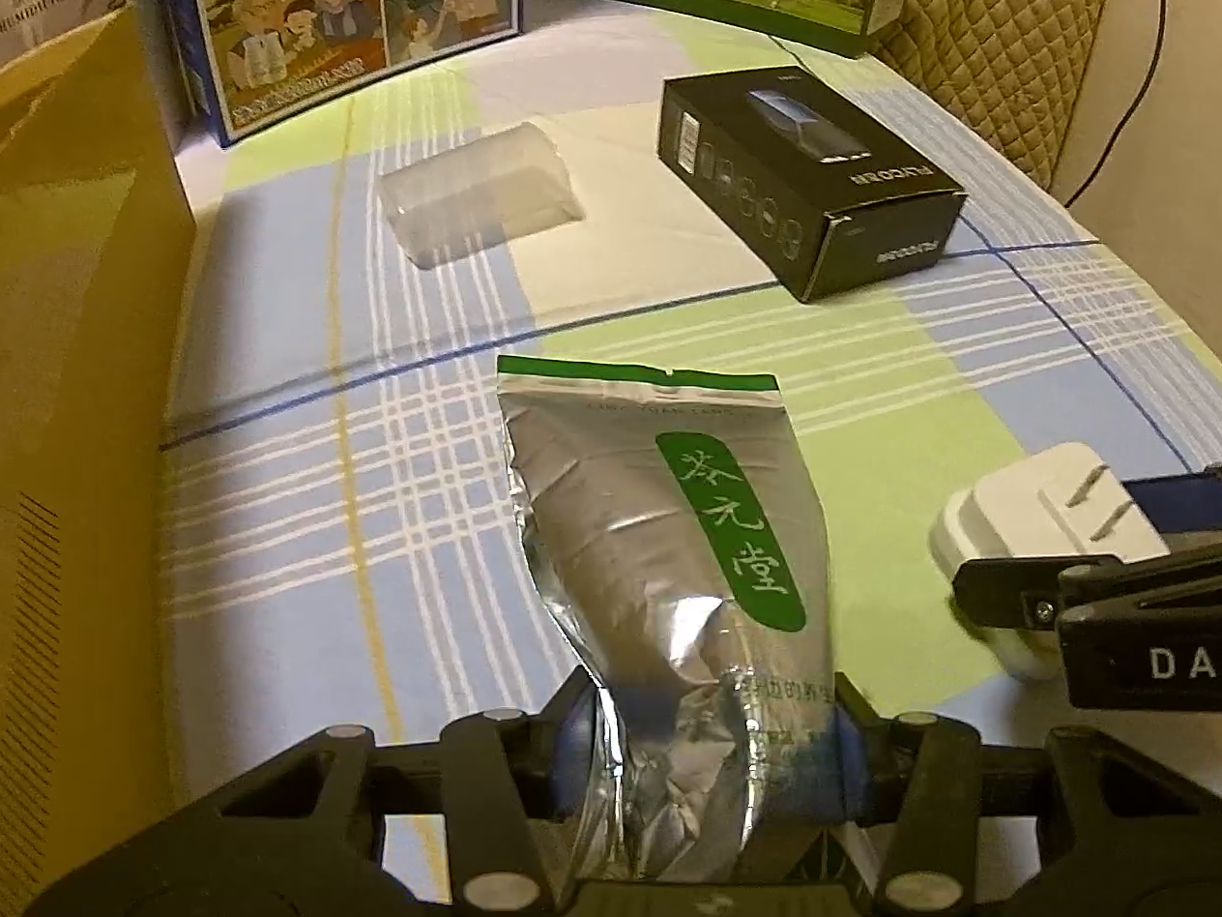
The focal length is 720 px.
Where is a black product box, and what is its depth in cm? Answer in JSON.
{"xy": [831, 200], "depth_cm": 24.7}
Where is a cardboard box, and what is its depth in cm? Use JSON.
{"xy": [295, 0], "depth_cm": 28.1}
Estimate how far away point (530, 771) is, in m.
0.093
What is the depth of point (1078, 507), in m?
0.189
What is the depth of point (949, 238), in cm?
29.2
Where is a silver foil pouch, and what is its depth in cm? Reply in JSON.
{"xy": [671, 519], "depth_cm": 14.3}
